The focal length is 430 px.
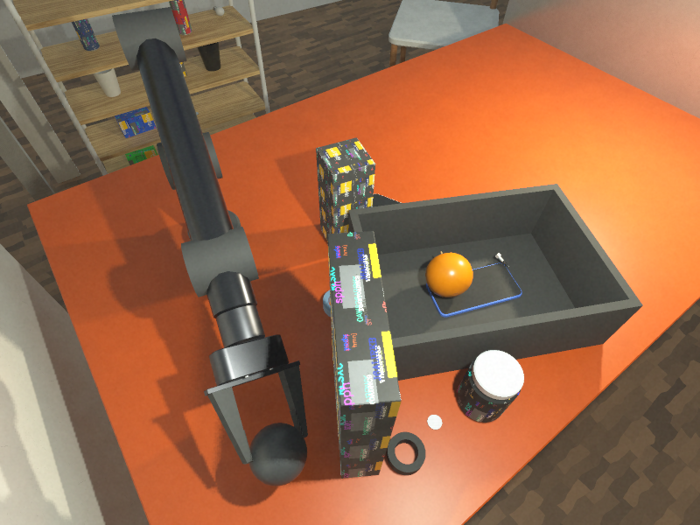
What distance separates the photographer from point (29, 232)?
1.699m

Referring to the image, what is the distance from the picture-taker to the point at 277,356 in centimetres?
54.4

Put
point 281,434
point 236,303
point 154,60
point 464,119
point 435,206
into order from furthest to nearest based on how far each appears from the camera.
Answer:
point 464,119 > point 435,206 > point 154,60 > point 236,303 > point 281,434

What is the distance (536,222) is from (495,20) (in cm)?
144.3

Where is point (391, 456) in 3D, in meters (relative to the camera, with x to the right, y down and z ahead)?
(0.056, 0.262, 0.583)

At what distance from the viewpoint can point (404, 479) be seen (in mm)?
584

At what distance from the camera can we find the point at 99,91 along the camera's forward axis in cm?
168.6

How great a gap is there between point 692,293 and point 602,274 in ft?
0.818

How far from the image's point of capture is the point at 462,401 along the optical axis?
623 mm

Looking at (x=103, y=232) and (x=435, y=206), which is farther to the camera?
(x=103, y=232)

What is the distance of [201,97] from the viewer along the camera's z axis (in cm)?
196.5

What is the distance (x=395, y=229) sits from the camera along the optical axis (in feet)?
2.518

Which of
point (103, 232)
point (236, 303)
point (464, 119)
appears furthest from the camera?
point (464, 119)

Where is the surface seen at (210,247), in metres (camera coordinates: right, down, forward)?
(-0.175, -0.019, 0.541)

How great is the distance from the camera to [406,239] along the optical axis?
0.795 meters

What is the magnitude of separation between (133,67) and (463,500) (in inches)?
30.08

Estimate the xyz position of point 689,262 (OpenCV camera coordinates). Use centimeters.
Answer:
(64.5, -0.1, 82.0)

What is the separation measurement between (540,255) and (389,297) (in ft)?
1.010

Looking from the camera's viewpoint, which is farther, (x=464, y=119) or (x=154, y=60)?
(x=464, y=119)

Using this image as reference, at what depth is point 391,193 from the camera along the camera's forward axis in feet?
3.028

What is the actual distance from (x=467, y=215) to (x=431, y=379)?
298 mm

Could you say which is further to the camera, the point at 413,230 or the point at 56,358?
the point at 56,358

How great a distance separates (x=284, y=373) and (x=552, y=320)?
373 mm
